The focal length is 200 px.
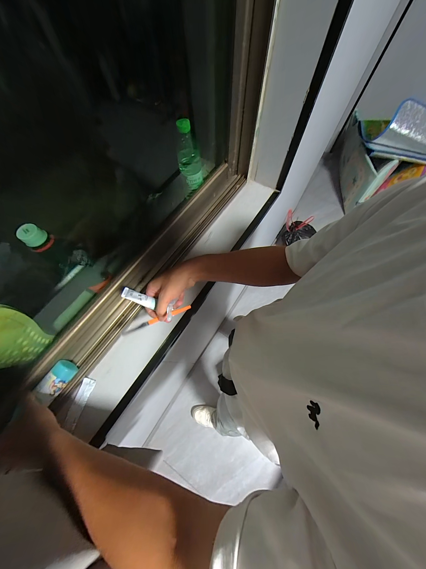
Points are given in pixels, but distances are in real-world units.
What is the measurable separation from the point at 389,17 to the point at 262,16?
3.041 feet

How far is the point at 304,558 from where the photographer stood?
0.439 ft

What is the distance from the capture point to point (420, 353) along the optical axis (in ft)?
0.425

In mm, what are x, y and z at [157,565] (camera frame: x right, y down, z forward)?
(-53, 270, 190)

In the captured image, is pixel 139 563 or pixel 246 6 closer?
pixel 139 563

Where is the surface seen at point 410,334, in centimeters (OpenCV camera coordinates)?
(13.5, 3.4, 13.4)

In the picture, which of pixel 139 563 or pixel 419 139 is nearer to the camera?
pixel 139 563

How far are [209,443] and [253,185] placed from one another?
140.1 centimetres

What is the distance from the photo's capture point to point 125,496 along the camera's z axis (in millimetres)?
230

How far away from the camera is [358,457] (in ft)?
0.466

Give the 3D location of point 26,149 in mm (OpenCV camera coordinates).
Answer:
(-1031, -747, 1092)

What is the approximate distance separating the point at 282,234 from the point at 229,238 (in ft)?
4.089

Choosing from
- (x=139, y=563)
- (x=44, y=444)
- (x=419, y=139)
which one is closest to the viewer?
(x=139, y=563)

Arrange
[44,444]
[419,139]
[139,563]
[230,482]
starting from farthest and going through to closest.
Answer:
1. [419,139]
2. [230,482]
3. [44,444]
4. [139,563]

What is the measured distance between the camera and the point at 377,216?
241 mm

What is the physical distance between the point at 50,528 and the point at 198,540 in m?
0.151

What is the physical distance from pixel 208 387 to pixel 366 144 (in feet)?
7.293

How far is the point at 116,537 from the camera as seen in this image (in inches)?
8.18

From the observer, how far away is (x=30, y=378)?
367 mm

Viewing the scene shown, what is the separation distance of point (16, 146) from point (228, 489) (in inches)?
87.50

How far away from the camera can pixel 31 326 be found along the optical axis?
13.19 inches

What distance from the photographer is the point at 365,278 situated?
0.200 m

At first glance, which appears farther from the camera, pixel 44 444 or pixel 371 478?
pixel 44 444
